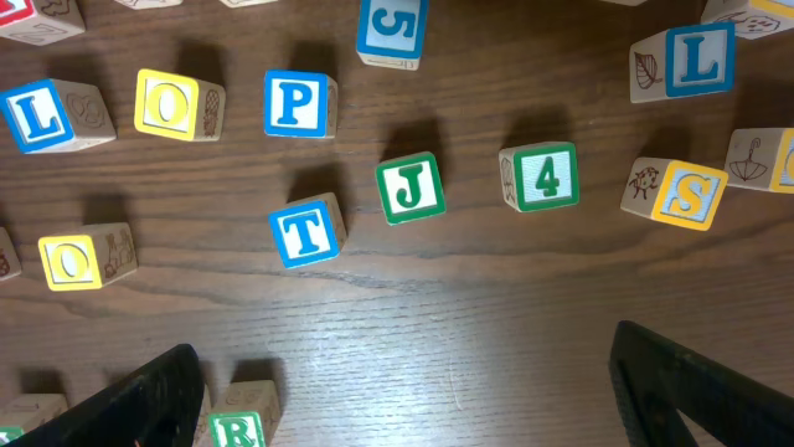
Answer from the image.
How far ahead, along the approach direction, is the small wooden cube located at column 89, row 258 from the gripper fingers? [millimetres] Answer: 109
What is the depth gap between the gripper fingertips and the yellow block located at column 692, row 184, along the approach direction only? [millimetres] Answer: 110
Vertically, in the tool's frame, how far is it from the tool tip's line to the yellow block located at column 692, row 184? [millimetres] Use signs: + is up. Answer: +8
Does the small wooden cube located at column 89, row 258 lie left or right of the jaws? Answer: left
Is the yellow block located at column 692, row 184 leftward or rightward of the gripper? Answer: right
